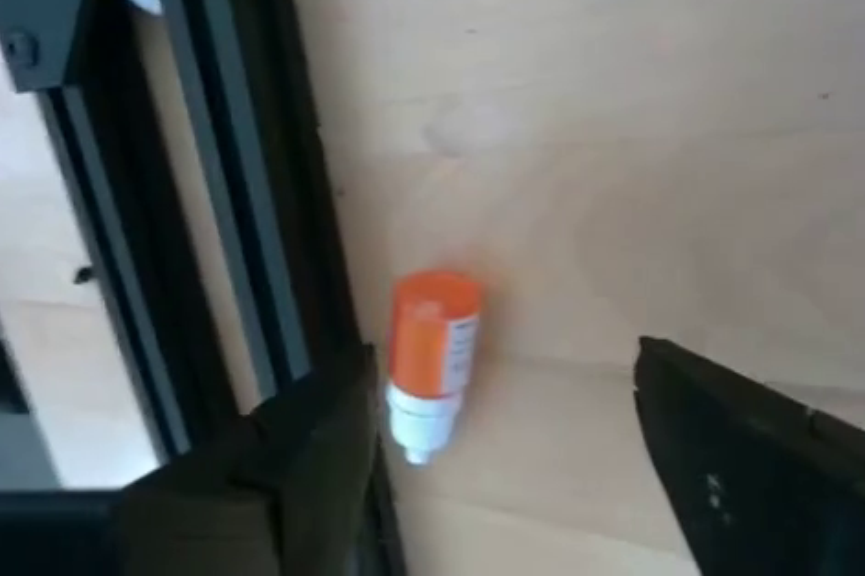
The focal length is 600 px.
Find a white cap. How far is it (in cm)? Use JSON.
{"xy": [425, 419], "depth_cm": 12.5}
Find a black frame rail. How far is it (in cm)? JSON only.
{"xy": [250, 191], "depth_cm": 12.4}
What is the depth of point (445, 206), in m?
0.130
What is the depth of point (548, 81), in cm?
11.0
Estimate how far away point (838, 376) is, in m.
0.107
